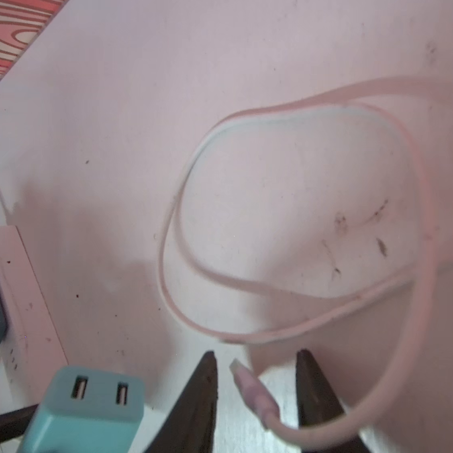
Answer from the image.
> Lateral offset, tool tip to the white power strip at x=24, y=305? Answer in a sentence.
The side-to-side move that centers the gripper on the white power strip at x=24, y=305 is 0.200 meters to the left.
> The white power strip at x=24, y=305: still ahead of the fingertips after they advance 0.062 meters in the direction they face? Answer yes or no.
yes
